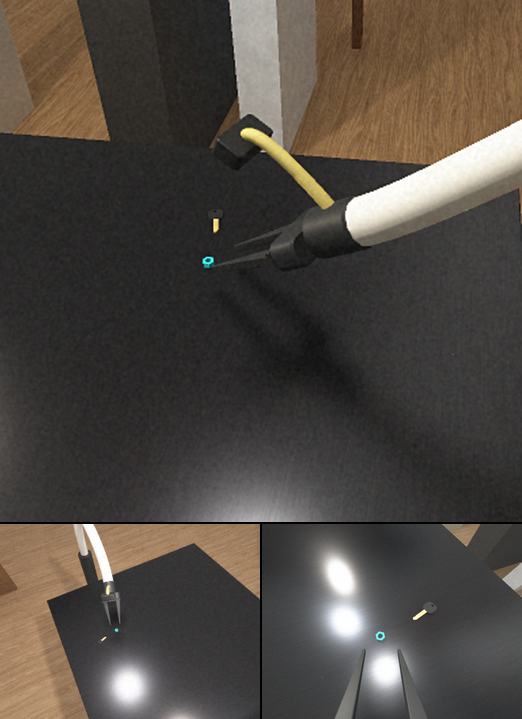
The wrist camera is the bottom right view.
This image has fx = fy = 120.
How far away from the viewer does point (375, 597) sit?
a) 0.083 m
b) 0.217 m
c) 0.134 m
b) 0.217 m

i need the depth for the key at (426, 610)
a) 0.204 m
b) 0.461 m
c) 0.307 m
a) 0.204 m

Range to the nut at (381, 639)?
a) 0.107 m
b) 0.176 m
b) 0.176 m

If I drew a straight line from the nut at (381, 639) to point (279, 666), how long would it be?
a) 0.154 m
b) 0.084 m
c) 0.282 m
a) 0.154 m

